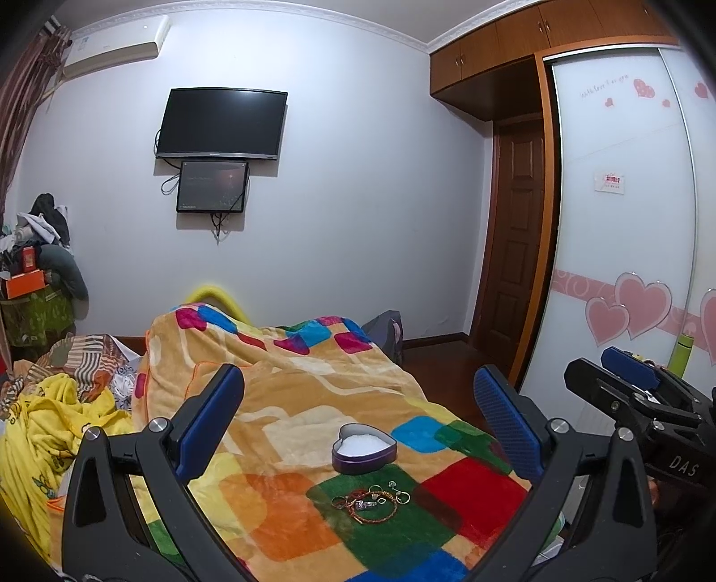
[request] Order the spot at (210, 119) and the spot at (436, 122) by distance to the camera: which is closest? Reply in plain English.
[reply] When the spot at (210, 119) and the spot at (436, 122) are compared by distance to the camera, the closer is the spot at (210, 119).
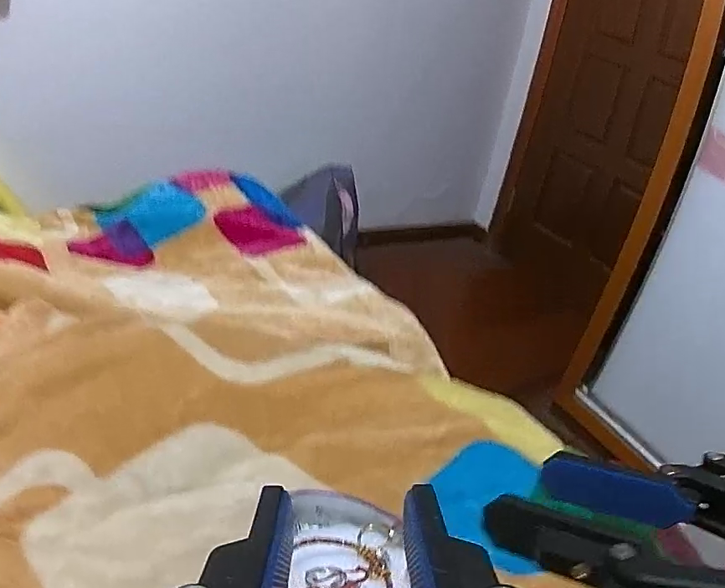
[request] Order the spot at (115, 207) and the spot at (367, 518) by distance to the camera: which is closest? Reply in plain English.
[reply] When the spot at (115, 207) and the spot at (367, 518) are compared by distance to the camera, the closer is the spot at (367, 518).
